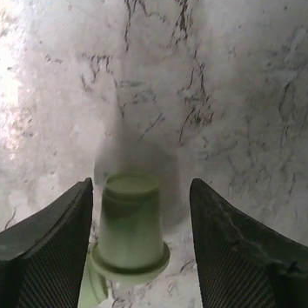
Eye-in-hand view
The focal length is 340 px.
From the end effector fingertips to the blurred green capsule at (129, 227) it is 0.6 inches.
